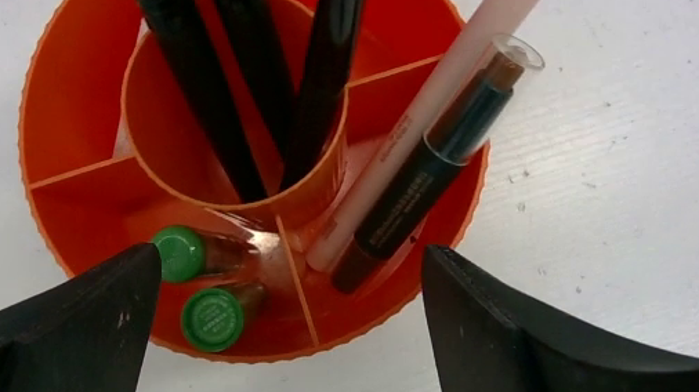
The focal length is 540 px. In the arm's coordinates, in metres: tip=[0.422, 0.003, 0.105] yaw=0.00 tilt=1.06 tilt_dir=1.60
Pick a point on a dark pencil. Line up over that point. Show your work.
Dark pencil: at (430, 169)
Spot straight below the gripper: (310, 270)
Gap right in the picture ~ 0.042 m
Gap up in the picture ~ 0.026 m
Picture right, in the arm's axes = (cos(yaw), sin(yaw)) = (cos(0.00), sin(0.00)) = (1.000, 0.000)
Picture up, in the arm's axes = (-sin(yaw), cos(yaw)) = (0.000, 1.000)
Move = gap right * picture right + gap up * picture up = 0.042 * (1.000, 0.000) + 0.026 * (0.000, 1.000) = (0.042, 0.026) m
Goal = tip + move = (0.422, 0.003) + (0.042, 0.026) = (0.464, 0.029) m
Length of the move = sqrt(0.042**2 + 0.026**2) = 0.049 m
Already lined up (within 0.02 m)? 0.049 >= 0.02, so no
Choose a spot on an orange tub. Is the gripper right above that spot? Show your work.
Orange tub: at (71, 93)
Spot straight below the gripper: (310, 270)
Gap right in the picture ~ -0.081 m
Gap up in the picture ~ 0.061 m
Picture right, in the arm's axes = (cos(yaw), sin(yaw)) = (cos(0.00), sin(0.00)) = (1.000, 0.000)
Picture up, in the arm's axes = (-sin(yaw), cos(yaw)) = (0.000, 1.000)
Move = gap right * picture right + gap up * picture up = -0.081 * (1.000, 0.000) + 0.061 * (0.000, 1.000) = (-0.081, 0.061) m
Goal = tip + move = (0.422, 0.003) + (-0.081, 0.061) = (0.341, 0.064) m
Length of the move = sqrt((-0.081)**2 + 0.061**2) = 0.101 m
Lined up (within 0.02 m)? 0.101 >= 0.02, so no
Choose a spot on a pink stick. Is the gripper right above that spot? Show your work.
Pink stick: at (444, 79)
Spot straight below the gripper: (310, 270)
Gap right in the picture ~ 0.045 m
Gap up in the picture ~ 0.050 m
Picture right, in the arm's axes = (cos(yaw), sin(yaw)) = (cos(0.00), sin(0.00)) = (1.000, 0.000)
Picture up, in the arm's axes = (-sin(yaw), cos(yaw)) = (0.000, 1.000)
Move = gap right * picture right + gap up * picture up = 0.045 * (1.000, 0.000) + 0.050 * (0.000, 1.000) = (0.045, 0.050) m
Goal = tip + move = (0.422, 0.003) + (0.045, 0.050) = (0.467, 0.053) m
Length of the move = sqrt(0.045**2 + 0.050**2) = 0.067 m
Lined up (within 0.02 m)? 0.067 >= 0.02, so no
